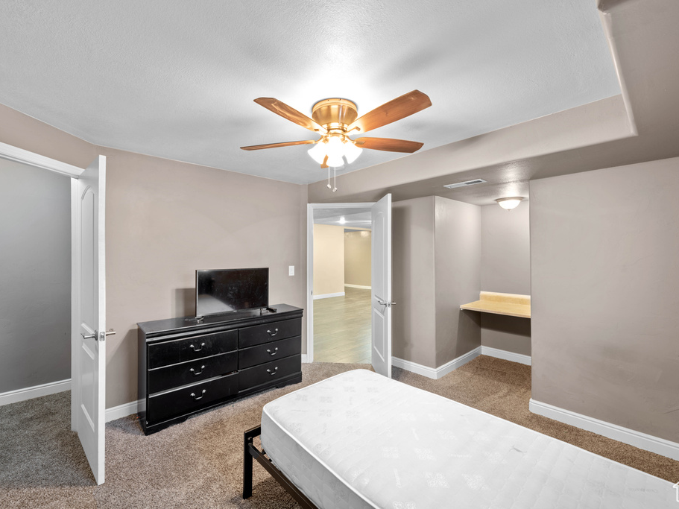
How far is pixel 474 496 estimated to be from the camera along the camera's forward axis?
1212 millimetres

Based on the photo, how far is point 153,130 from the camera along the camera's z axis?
7.62 ft

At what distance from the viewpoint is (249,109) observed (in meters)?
2.01

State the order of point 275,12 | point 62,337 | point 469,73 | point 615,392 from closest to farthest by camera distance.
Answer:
1. point 275,12
2. point 469,73
3. point 615,392
4. point 62,337

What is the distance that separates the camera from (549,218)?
2.93 meters

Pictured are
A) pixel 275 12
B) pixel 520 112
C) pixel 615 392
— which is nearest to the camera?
pixel 275 12

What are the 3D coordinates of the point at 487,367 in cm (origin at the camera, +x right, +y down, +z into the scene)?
(184, 142, 413)

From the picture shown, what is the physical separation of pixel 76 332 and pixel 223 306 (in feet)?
3.78

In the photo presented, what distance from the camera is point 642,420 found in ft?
8.27

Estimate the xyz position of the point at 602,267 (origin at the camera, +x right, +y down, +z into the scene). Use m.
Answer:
(2.08, 0.10, 2.67)

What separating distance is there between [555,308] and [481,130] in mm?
1702

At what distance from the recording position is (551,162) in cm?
245

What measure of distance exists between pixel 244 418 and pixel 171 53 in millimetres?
2686

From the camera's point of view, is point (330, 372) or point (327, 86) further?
point (330, 372)

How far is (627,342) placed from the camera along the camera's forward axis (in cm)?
257

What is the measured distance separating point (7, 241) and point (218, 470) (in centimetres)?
287

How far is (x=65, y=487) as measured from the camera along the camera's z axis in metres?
1.87

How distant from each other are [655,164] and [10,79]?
4.09 meters

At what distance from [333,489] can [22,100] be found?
2.71m

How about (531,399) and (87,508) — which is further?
(531,399)

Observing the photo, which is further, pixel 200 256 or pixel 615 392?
pixel 200 256

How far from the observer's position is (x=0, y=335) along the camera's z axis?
283cm

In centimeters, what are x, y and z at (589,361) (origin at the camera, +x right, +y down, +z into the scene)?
(204, 88, 275)
